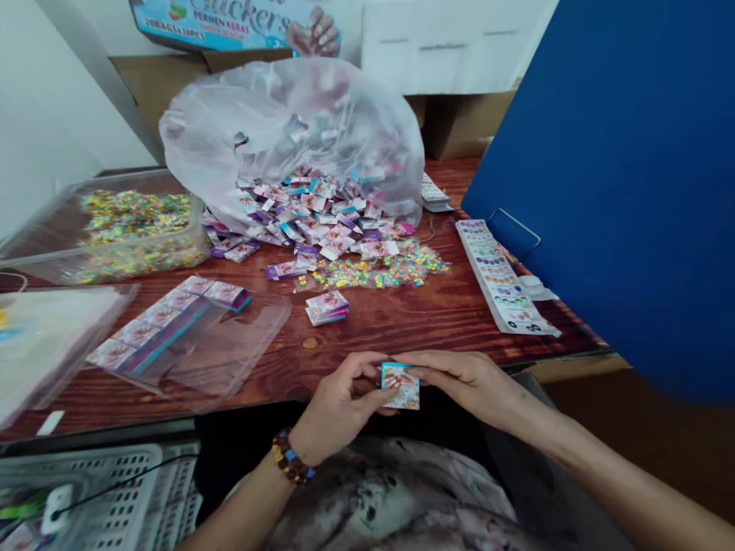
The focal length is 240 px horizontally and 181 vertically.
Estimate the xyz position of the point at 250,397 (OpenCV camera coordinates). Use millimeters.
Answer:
(-159, 220, 310)

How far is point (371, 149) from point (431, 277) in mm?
391

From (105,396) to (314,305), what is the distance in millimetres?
350

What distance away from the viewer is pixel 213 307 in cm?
41.9

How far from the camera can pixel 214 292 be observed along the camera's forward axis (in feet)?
1.248

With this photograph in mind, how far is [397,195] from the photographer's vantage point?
577mm

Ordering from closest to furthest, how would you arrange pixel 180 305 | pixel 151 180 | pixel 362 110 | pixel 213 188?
pixel 180 305
pixel 213 188
pixel 362 110
pixel 151 180

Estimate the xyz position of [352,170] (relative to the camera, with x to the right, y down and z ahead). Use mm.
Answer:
(-35, -318, 547)

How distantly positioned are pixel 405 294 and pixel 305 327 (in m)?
0.199

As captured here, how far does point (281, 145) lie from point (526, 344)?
0.737 m

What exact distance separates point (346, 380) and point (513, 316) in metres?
0.300

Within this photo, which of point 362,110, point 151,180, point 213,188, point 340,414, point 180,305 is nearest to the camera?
point 340,414

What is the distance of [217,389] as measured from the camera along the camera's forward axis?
12.40 inches

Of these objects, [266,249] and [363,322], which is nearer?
[363,322]

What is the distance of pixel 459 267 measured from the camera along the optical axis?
53.0cm

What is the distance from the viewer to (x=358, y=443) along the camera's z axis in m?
0.347

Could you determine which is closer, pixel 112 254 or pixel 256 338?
pixel 256 338

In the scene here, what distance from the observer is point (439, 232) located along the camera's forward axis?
0.633 m

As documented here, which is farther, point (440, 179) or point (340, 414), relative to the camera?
point (440, 179)

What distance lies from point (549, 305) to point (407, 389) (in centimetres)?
34.7

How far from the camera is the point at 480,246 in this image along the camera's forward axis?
0.538 metres

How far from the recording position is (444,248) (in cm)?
58.1

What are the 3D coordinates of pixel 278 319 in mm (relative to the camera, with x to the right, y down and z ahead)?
(-156, 102, 403)
